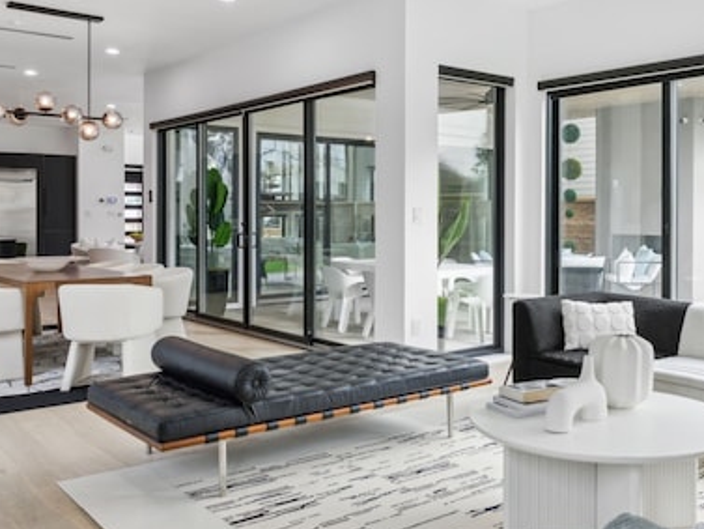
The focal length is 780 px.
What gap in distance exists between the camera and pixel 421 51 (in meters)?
5.63

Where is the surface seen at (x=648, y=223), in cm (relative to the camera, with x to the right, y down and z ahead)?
(220, -30, 555)

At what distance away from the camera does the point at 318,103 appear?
22.2 feet

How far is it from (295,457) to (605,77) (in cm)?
359

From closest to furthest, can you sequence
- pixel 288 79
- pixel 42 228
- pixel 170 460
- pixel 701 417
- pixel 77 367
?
pixel 701 417 → pixel 170 460 → pixel 77 367 → pixel 288 79 → pixel 42 228

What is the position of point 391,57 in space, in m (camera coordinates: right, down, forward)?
(0.29, -1.53, 5.67)

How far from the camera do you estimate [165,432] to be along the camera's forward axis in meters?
3.17

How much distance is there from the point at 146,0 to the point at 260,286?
2848 mm

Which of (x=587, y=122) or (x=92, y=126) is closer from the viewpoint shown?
(x=587, y=122)

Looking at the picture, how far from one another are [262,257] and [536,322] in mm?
3701

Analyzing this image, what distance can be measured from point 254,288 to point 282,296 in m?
0.50

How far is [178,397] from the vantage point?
11.6ft

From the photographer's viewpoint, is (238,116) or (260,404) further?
(238,116)

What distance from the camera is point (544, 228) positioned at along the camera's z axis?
6.20 m

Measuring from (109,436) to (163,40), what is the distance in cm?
461

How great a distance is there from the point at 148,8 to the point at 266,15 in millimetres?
946

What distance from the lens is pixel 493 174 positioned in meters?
6.37

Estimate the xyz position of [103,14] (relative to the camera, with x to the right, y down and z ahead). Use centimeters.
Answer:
(-208, -213, 679)

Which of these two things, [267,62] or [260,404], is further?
[267,62]

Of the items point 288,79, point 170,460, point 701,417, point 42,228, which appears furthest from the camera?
point 42,228

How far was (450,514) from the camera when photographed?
312 centimetres

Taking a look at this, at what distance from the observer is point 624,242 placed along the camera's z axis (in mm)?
5763

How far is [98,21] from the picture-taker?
702 cm
